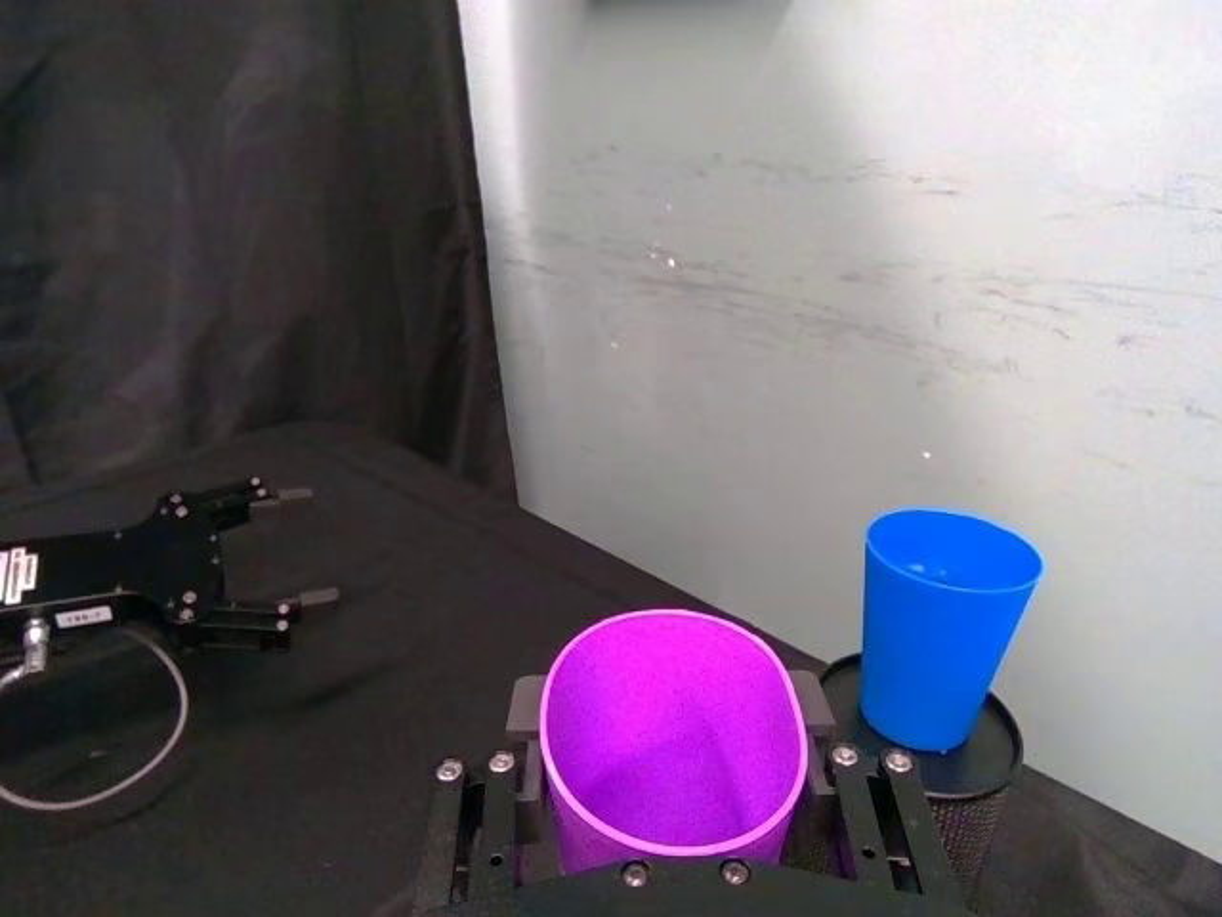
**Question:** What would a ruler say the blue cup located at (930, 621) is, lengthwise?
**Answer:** 3.8in

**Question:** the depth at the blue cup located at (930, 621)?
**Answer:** 10.6in

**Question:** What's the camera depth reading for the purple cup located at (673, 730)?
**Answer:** 6.7in

